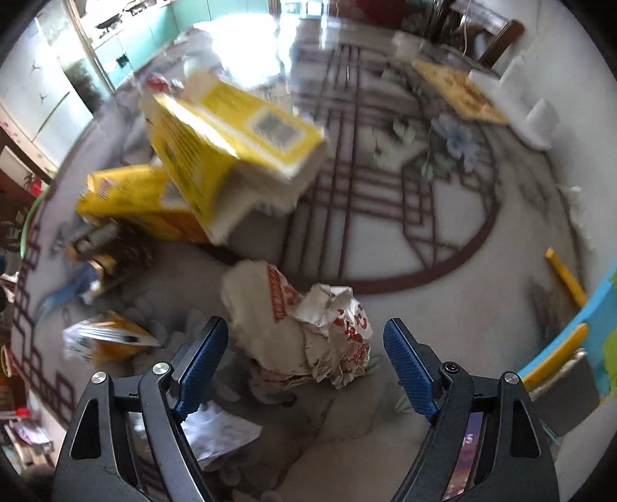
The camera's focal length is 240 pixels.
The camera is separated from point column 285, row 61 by 267 millimetres.
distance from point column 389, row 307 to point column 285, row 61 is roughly 354 millimetres
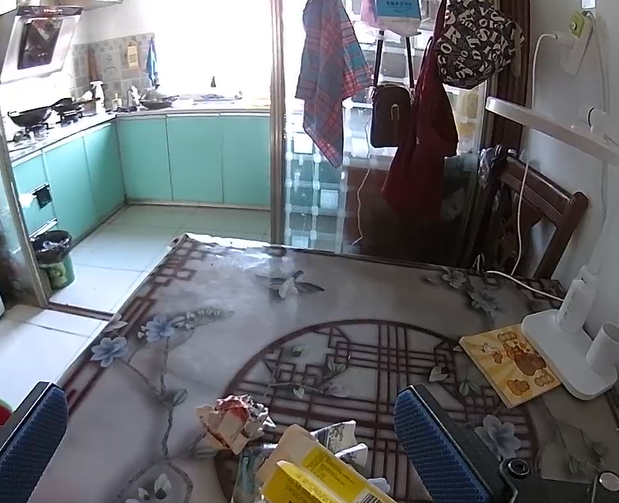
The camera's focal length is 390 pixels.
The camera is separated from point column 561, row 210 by 757 millimetres.
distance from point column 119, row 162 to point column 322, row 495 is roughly 3018 millimetres
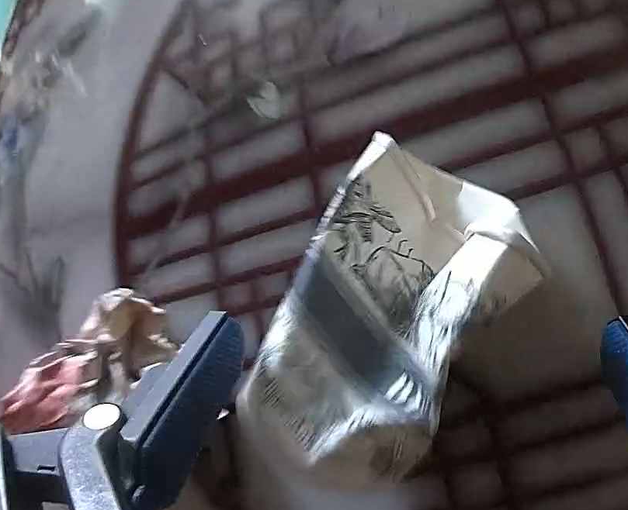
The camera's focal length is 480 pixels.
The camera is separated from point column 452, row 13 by 166 millimetres.
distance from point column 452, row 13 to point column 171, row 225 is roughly 152 millimetres
